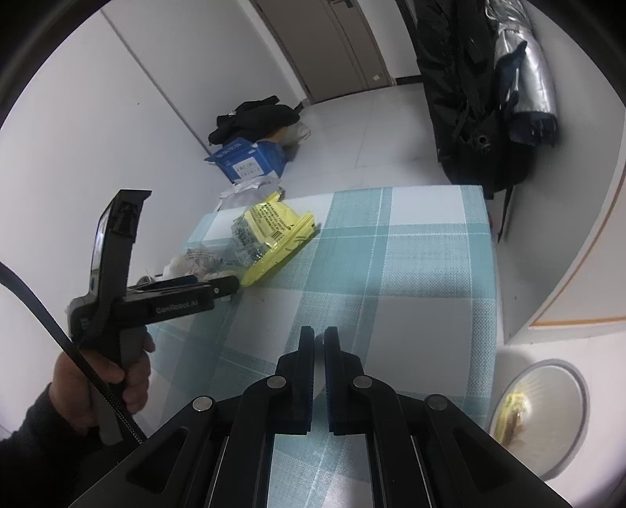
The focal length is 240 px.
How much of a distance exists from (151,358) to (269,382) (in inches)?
11.93

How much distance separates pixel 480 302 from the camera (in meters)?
0.147

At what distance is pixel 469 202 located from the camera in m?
0.195

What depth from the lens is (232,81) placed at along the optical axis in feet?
4.054

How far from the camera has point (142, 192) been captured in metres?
0.142

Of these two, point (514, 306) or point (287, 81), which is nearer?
point (514, 306)

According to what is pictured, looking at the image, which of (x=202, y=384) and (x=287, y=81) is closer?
(x=202, y=384)

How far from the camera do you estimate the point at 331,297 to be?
209mm

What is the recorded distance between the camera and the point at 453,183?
1.291 feet

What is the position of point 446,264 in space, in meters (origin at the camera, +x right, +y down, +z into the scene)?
(0.103, -0.005, 0.176)

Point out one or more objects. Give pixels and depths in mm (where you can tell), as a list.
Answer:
- round trash bin (542, 414)
- wrapper (278, 235): 236 mm

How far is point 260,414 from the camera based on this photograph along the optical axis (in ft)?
0.205

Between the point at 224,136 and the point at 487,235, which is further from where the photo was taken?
the point at 224,136

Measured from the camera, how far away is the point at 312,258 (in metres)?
0.241

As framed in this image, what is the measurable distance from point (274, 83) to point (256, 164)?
1.191 meters

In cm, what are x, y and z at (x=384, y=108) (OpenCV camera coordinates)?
(46.3, -113.6, 137.5)

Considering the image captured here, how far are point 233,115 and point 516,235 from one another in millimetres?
1316

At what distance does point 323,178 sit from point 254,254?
0.945 metres
